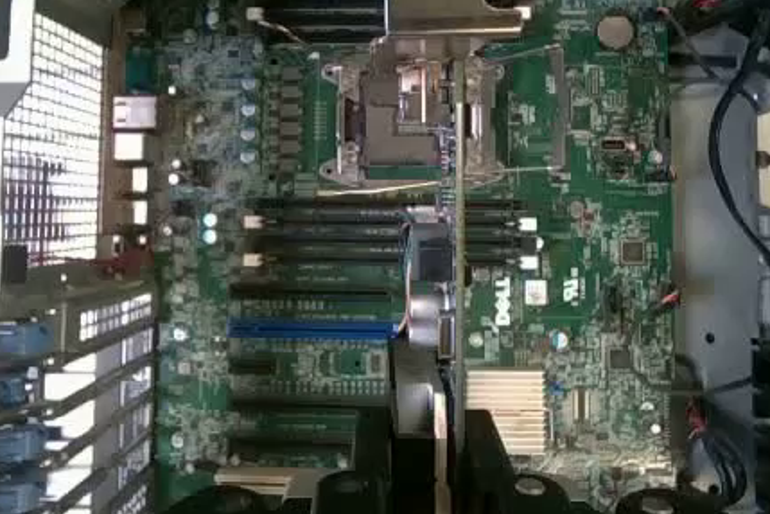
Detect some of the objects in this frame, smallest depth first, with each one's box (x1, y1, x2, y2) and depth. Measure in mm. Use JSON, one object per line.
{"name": "black cable", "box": [696, 428, 748, 507], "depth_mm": 359}
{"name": "blue expansion slot", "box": [228, 318, 397, 341], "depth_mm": 391}

